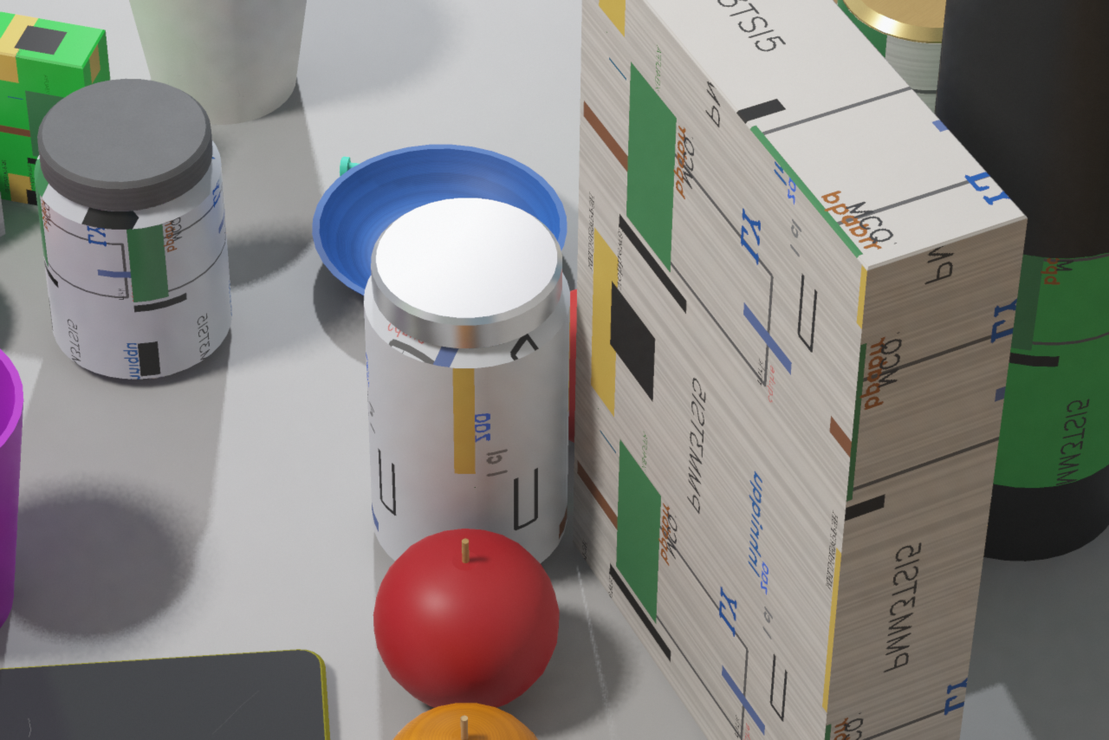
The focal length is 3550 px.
Input: Between pixel (394, 556) and the jar at (132, 229), how far is it?
Output: 0.16 m
Input: So how far is pixel (1040, 476) from pixel (455, 704)?
Output: 0.25 m
Input: Next, the distance between pixel (573, 438) and pixel (441, 72).
Output: 0.26 m
